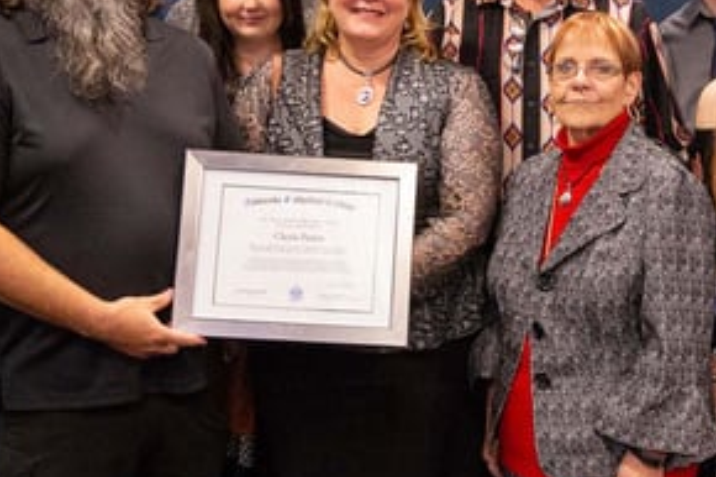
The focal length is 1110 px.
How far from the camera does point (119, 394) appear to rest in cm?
210

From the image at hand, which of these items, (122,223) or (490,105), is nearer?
(122,223)

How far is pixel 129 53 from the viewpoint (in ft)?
7.07

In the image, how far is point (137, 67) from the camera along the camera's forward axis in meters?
2.16

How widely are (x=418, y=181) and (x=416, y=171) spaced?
203 mm

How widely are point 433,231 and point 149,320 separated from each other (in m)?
0.63

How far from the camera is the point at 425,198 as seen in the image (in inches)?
95.5

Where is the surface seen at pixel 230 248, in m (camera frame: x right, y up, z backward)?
(-0.24, -0.02, -2.15)

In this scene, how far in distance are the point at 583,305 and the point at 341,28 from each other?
2.59ft

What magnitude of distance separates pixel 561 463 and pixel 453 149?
70 cm

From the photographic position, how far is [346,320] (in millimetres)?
2152

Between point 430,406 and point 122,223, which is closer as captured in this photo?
point 122,223

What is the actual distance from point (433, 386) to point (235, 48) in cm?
100

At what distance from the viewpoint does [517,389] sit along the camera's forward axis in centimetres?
239

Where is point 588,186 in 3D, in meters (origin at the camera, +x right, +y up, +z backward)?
(0.49, 0.11, -2.33)

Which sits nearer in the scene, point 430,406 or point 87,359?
point 87,359

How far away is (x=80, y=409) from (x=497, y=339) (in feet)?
2.94

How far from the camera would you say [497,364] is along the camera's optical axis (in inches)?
96.2

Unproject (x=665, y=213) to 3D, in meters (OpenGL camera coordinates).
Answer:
(0.63, 0.05, -2.24)

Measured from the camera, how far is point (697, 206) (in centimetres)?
226

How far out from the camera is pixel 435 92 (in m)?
2.42
